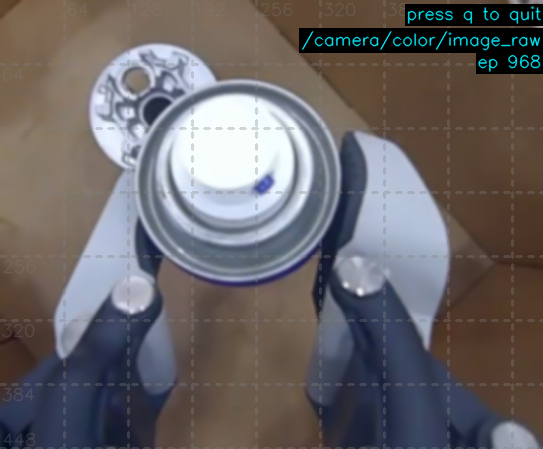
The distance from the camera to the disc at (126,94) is 20.6 cm.
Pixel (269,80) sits 25.7 cm from the camera.
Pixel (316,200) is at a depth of 9.5 cm.
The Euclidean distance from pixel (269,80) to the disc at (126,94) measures 8.4 cm.
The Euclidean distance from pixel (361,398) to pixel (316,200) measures 3.5 cm.
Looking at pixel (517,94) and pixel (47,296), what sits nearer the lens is pixel (517,94).
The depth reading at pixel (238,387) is 26.4 cm.
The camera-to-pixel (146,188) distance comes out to 9.5 cm.
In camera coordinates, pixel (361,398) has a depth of 8.1 cm.
